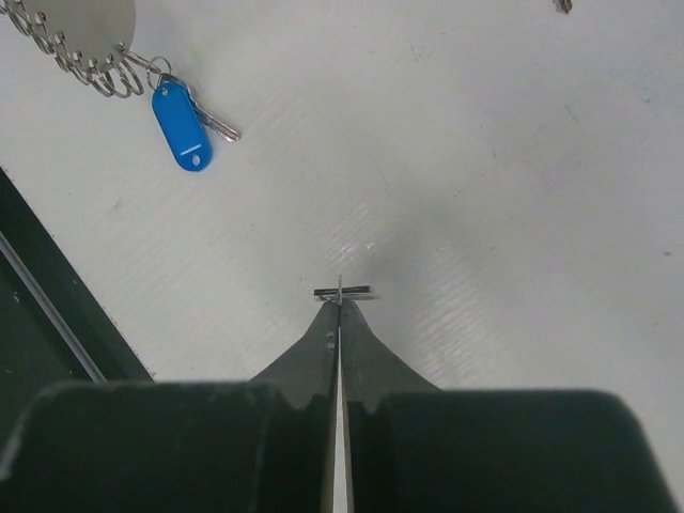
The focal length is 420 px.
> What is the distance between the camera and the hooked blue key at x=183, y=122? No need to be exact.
22 cm.
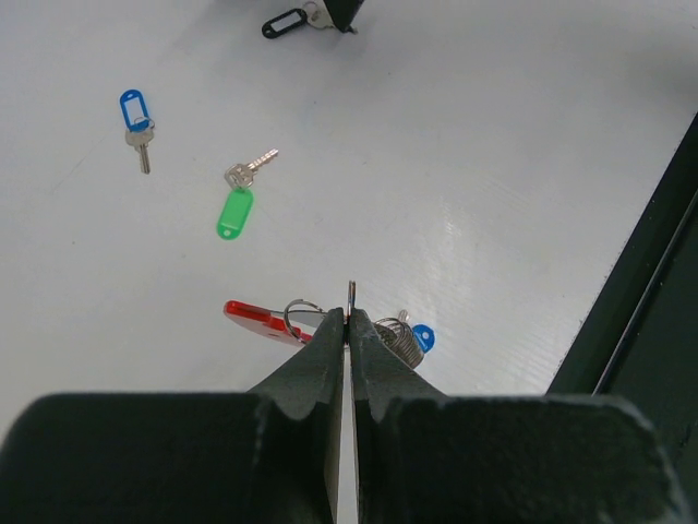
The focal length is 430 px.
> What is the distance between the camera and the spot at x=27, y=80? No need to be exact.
42 cm.
